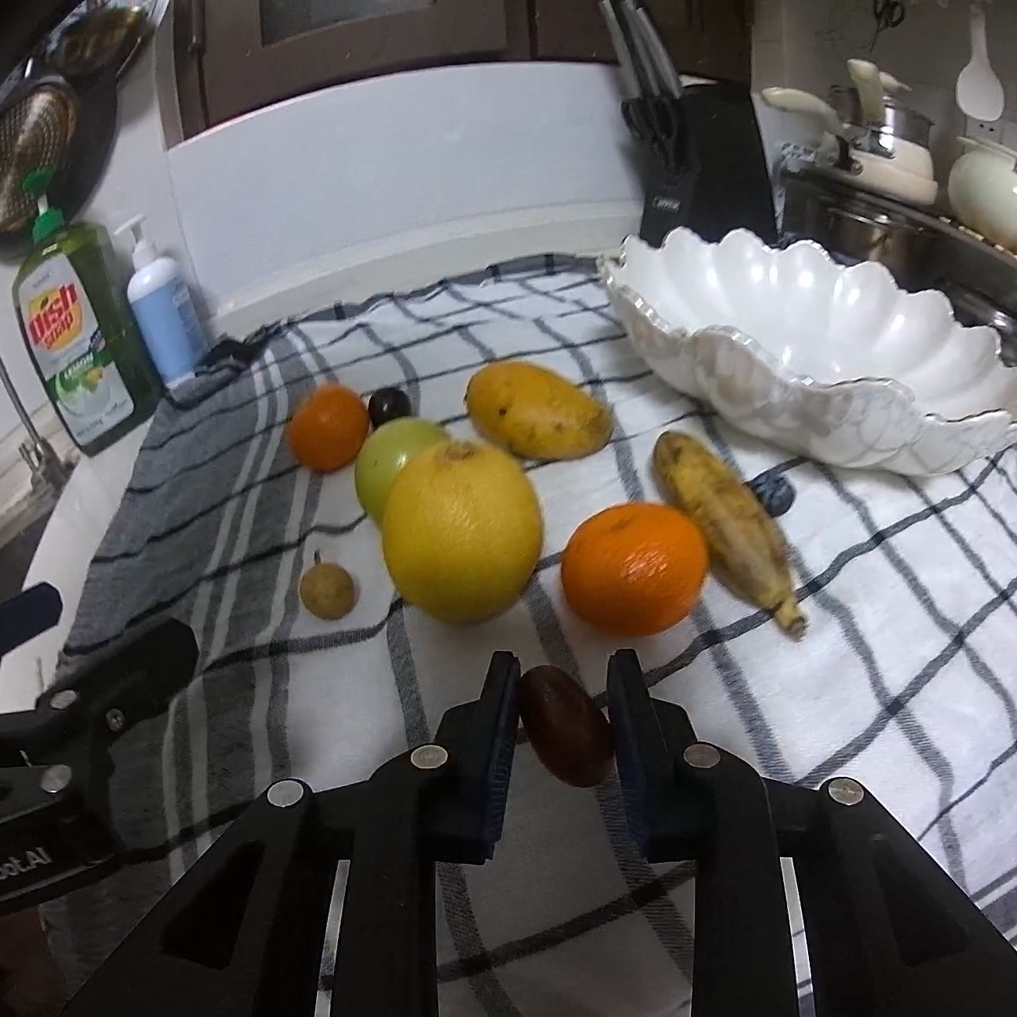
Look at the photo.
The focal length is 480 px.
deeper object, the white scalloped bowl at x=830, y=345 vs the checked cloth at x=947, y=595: white scalloped bowl
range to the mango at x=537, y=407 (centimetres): 21.3
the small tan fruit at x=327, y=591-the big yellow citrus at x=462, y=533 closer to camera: big yellow citrus
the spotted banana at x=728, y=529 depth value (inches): 6.6
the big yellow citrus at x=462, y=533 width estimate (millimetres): 53
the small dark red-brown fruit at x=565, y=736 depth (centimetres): 10.4
